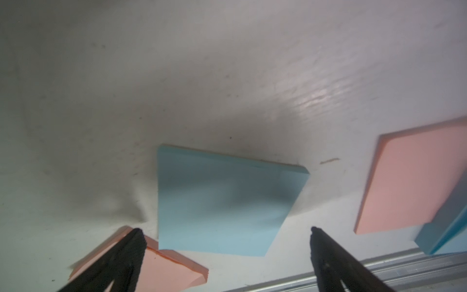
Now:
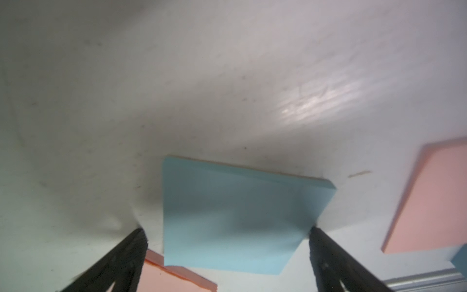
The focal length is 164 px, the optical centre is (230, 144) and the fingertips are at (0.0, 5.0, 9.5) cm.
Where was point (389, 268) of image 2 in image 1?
[362, 248]
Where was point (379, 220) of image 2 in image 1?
[349, 202]
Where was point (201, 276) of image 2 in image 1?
[193, 260]
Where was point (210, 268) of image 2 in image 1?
[201, 251]
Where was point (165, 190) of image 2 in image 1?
[160, 176]
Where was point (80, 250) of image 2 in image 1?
[78, 237]
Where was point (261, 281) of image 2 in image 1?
[249, 263]
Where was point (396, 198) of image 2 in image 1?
[362, 183]
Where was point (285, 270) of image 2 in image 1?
[270, 251]
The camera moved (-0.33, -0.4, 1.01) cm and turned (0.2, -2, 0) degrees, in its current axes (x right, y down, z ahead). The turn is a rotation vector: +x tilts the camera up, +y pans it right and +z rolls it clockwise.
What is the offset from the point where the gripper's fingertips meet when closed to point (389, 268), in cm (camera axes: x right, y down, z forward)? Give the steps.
In image 1: (362, 248)
Lens distortion: small
With the camera's turn undone = (362, 248) rotated by (-0.2, 2, 0) degrees = (372, 252)
Shift in x = 372 - 389 = -17 px
Pixels from centre = 372 - 230 = 142 px
Depth = (focal length × move right - pixels from centre × move ahead) / shift = (164 × (-0.33) - 142 × 1.01) / (-17) = (-54.12 - 143.42) / (-17) = -197.54 / (-17) = 11.6 cm
Right of the camera ≈ 11.3 cm
Down from the camera ≈ 8.2 cm
From the fingertips = (right, down, depth) - fingertips = (11.3, 8.2, 11.6) - (0.0, 5.0, 9.5) = (11.3, 3.2, 2.1) cm
If I closed now, would that point be between the fingertips? no
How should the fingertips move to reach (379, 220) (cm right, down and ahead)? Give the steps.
In image 1: (349, 202)
Lens distortion: small
With the camera's turn undone = (349, 202) rotated by (-0.2, 2, 0) degrees = (358, 204)
Shift in x = 358 - 379 = -21 px
Pixels from centre = 358 - 230 = 128 px
Depth = (focal length × move right - pixels from centre × move ahead) / shift = (164 × (-0.33) - 128 × 1.01) / (-21) = (-54.12 - 129.28) / (-21) = -183.4 / (-21) = 8.7 cm
Right of the camera ≈ 8.0 cm
Down from the camera ≈ 3.8 cm
From the fingertips = (right, down, depth) - fingertips = (8.0, 3.8, 8.7) - (0.0, 5.0, 9.5) = (8.0, -1.2, -0.8) cm
If I closed now, would that point be between the fingertips? no
